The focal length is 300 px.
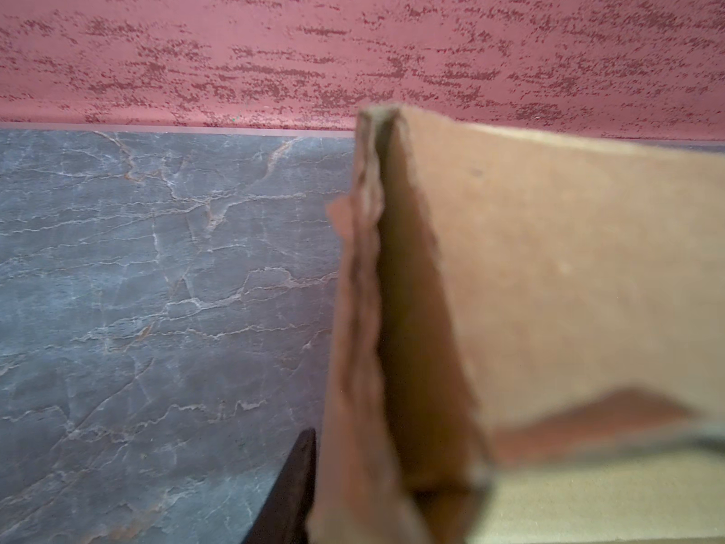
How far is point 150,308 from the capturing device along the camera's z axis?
18.4 centimetres

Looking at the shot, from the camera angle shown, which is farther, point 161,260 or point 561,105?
point 561,105

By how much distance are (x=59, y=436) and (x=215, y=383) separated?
75 millimetres

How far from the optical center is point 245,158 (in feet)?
0.81

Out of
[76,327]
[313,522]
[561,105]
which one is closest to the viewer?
[313,522]

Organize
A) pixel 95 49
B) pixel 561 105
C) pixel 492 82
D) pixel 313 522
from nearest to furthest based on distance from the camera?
pixel 313 522, pixel 95 49, pixel 492 82, pixel 561 105

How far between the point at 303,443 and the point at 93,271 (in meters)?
0.19

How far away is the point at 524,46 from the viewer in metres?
0.26

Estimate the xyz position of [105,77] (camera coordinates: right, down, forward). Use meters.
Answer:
(-0.208, -0.147, 0.238)

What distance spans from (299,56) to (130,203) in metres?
0.17

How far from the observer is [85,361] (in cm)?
16.6

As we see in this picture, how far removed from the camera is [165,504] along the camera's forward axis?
143 mm

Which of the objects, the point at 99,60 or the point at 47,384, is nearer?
the point at 47,384

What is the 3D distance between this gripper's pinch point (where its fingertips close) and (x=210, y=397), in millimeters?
109

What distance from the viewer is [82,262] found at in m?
0.19

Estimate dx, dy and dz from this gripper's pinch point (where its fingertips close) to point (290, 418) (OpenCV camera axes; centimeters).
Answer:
(-3.7, 2.6, 7.2)

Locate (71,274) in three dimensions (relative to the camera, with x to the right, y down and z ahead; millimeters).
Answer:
(-185, 1, 186)

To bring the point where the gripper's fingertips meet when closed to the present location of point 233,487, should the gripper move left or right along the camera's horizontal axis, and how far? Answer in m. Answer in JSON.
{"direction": "left", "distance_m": 0.061}

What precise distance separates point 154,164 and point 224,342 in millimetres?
153

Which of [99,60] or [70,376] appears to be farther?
[99,60]

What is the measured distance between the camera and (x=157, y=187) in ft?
0.74

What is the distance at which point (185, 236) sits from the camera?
209 millimetres

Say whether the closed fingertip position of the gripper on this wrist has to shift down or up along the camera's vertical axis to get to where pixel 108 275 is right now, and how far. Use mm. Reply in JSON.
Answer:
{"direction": "up", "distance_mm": 48}

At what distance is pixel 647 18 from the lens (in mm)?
254

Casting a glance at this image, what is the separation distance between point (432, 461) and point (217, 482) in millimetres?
138

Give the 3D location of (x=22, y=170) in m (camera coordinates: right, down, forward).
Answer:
(-0.251, -0.070, 0.215)

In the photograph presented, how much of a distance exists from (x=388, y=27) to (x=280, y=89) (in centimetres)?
10.0
